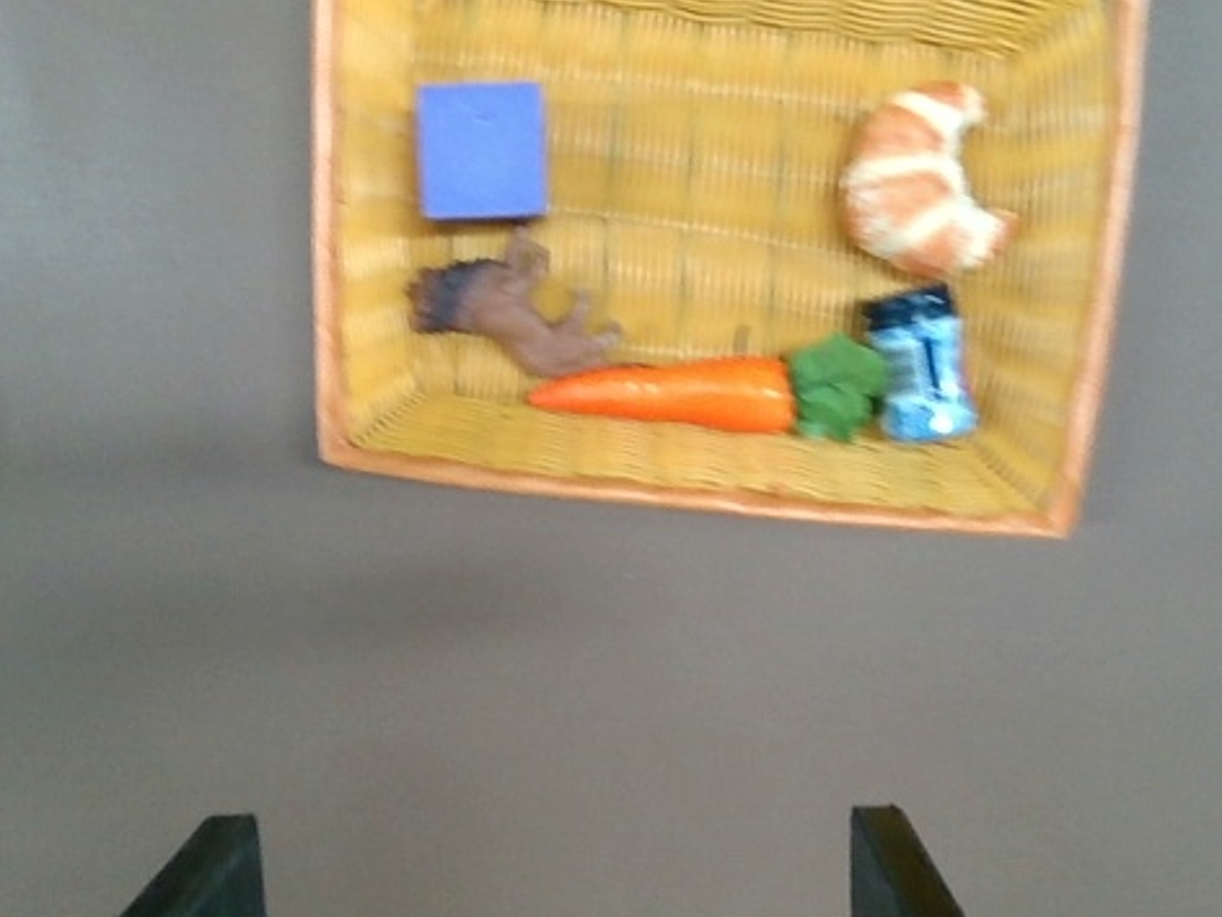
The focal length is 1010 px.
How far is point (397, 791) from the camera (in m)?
0.61
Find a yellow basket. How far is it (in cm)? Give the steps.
Position in the image: (710, 47)
Edge pixels: (316, 169), (1123, 244)
Span in the image = sqrt((1123 - 316)^2 + (244 - 169)^2) = 810 px
Physical span ≈ 39.8 cm
Depth = focal length * physical span / span in the image = 1010 * 39.8 / 810 = 49.6 cm
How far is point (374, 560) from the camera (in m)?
0.58
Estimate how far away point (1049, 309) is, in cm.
52.9
